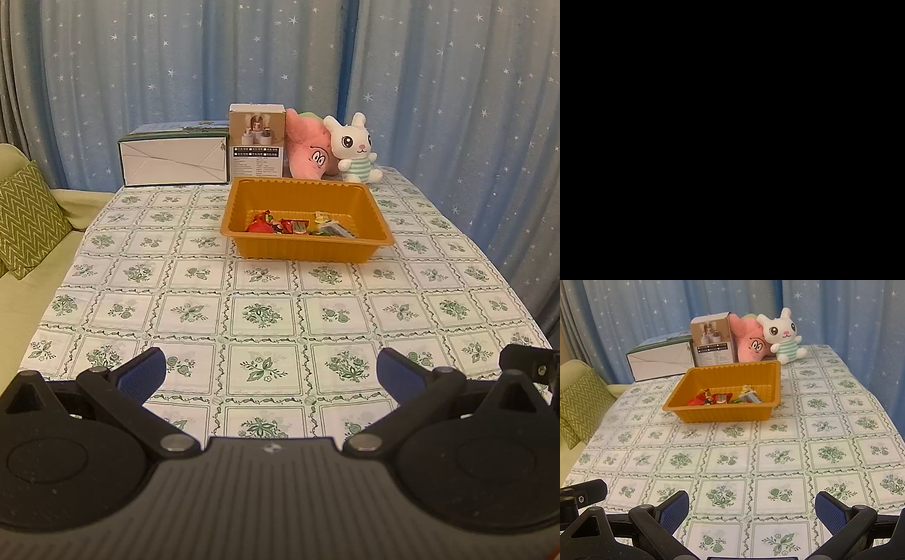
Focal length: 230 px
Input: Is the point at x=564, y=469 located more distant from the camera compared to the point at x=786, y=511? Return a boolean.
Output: true
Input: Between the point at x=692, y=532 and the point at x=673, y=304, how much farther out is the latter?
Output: 71.1 cm
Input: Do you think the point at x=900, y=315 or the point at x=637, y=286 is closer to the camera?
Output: the point at x=900, y=315
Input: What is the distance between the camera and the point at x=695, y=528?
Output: 33.5 cm
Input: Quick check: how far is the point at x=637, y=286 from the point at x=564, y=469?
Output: 111.2 cm
